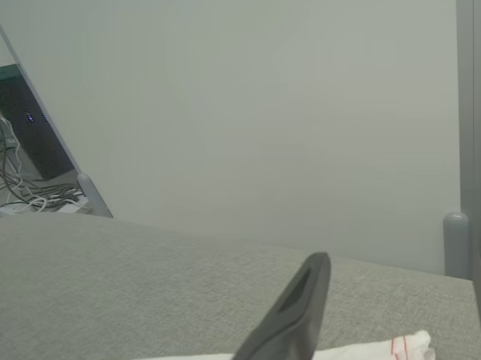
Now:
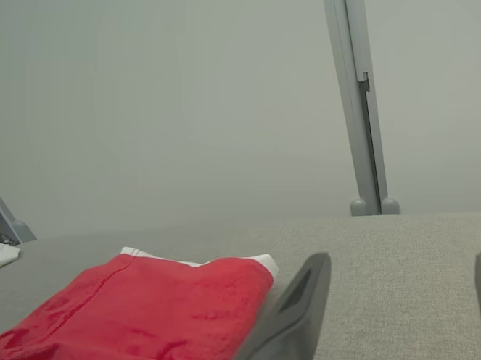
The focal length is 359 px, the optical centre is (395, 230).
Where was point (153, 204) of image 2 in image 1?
[203, 177]
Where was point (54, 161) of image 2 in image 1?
[108, 112]
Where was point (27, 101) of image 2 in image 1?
[79, 37]
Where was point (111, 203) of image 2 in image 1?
[163, 169]
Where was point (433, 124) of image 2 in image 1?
out of view
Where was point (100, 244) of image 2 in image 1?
[26, 251]
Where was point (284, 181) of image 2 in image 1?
[355, 170]
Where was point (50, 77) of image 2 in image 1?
[96, 7]
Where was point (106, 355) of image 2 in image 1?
out of view
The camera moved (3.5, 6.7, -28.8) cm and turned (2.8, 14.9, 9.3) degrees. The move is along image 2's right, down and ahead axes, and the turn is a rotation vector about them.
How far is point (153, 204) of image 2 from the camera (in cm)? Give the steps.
In image 1: (203, 177)
Lens distortion: small
Without the rotation = (203, 177) rotated by (-2.8, -14.9, -9.3) degrees = (55, 232)
Disparity in x = 55 - 153 = -98 px
Pixels from centre = 55 - 395 = -340 px
Depth = (focal length * move right - pixels from centre * move ahead) / disparity = (359 * 3.5 - (-340) * (-28.8)) / (-98) = (1256.5 - 9792) / (-98) = -8535.5 / (-98) = 87.1 cm
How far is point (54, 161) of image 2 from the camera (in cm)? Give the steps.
In image 1: (108, 112)
Lens distortion: too large to triangulate
Depth: about 84.3 cm
